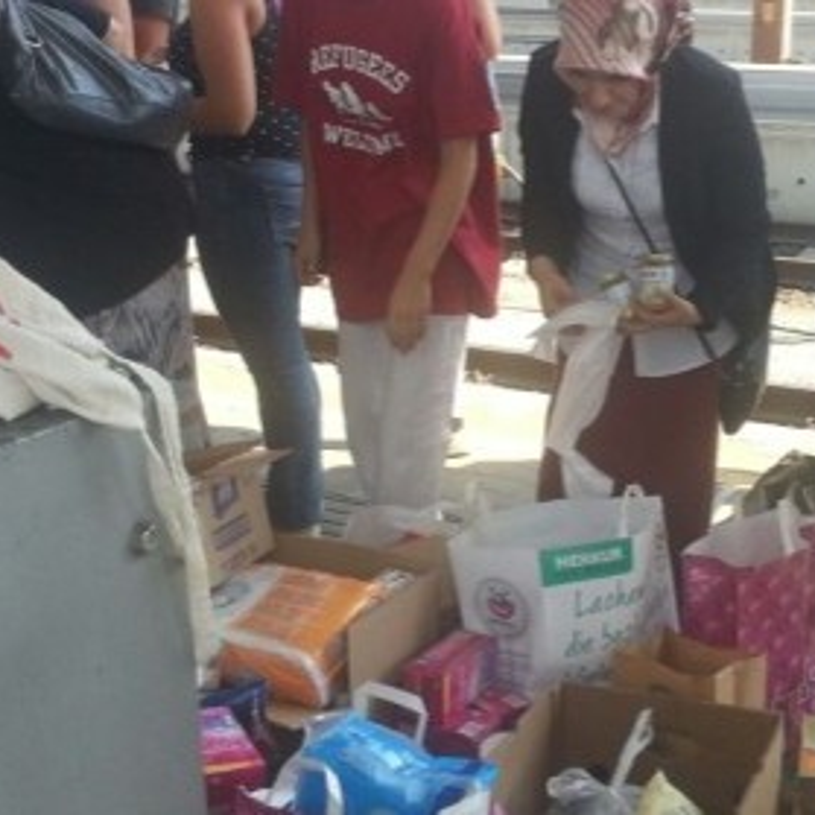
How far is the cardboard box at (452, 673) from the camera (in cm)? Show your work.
Opposite edges: (422, 699), (494, 645)
Real span ≈ 15.7 cm
Span in pixels = √((494 − 422)² + (699 − 645)²) = 90 px
Focal length ≈ 1470 px
Depth = focal length × real span / span in pixels = 1470 × 15.7 / 90 = 256.4 cm
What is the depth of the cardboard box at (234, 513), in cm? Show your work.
Opposite edges: (214, 445), (231, 576)
Real span ≈ 25.1 cm
Span in pixels = √((231 − 214)² + (576 − 445)²) = 132 px
Depth = focal length × real span / span in pixels = 1470 × 25.1 / 132 = 279.5 cm
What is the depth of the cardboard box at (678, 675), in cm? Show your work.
Opposite edges: (614, 655), (766, 681)
Real span ≈ 26.6 cm
Span in pixels = √((766 − 614)² + (681 − 655)²) = 154 px
Depth = focal length × real span / span in pixels = 1470 × 26.6 / 154 = 253.9 cm
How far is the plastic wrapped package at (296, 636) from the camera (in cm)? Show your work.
Opposite edges: (324, 571), (273, 699)
Real span ≈ 23.8 cm
Span in pixels = √((324 − 273)² + (699 − 571)²) = 138 px
Depth = focal length × real span / span in pixels = 1470 × 23.8 / 138 = 253.5 cm
